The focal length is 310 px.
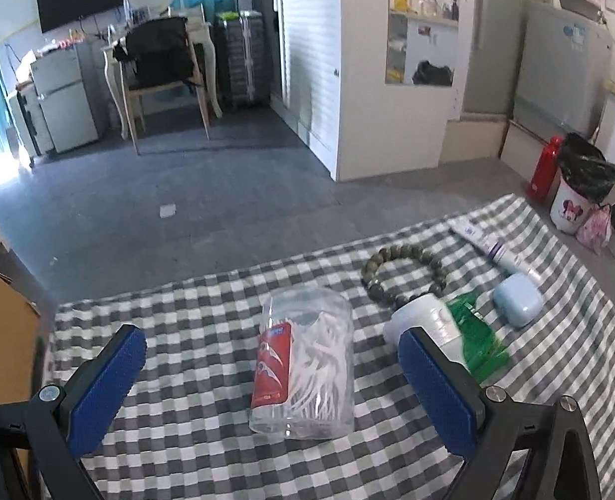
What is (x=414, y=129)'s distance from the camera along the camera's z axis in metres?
1.29

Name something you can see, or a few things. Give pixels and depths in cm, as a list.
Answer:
- checked cloth [204, 463]: 15.5 cm

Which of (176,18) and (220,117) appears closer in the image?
(176,18)

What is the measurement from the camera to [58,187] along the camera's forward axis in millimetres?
1372

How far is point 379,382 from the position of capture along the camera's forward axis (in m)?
0.20

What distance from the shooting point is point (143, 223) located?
1122 mm

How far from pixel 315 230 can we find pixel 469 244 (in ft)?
2.71

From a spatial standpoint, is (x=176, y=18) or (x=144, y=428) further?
(x=176, y=18)

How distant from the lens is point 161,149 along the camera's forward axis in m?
1.61

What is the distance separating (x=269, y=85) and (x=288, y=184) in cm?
115.0

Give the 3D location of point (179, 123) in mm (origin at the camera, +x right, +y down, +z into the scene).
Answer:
(-894, -908, 1920)

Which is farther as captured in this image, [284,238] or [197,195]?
[197,195]

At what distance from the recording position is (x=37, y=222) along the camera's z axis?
44.81 inches

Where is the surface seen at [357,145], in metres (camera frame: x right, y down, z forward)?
(0.219, -0.440, 1.248)

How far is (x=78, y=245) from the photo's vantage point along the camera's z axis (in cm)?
102.3

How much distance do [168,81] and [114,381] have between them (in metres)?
1.70

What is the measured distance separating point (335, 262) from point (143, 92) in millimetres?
1638

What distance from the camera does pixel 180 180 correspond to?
1354 mm
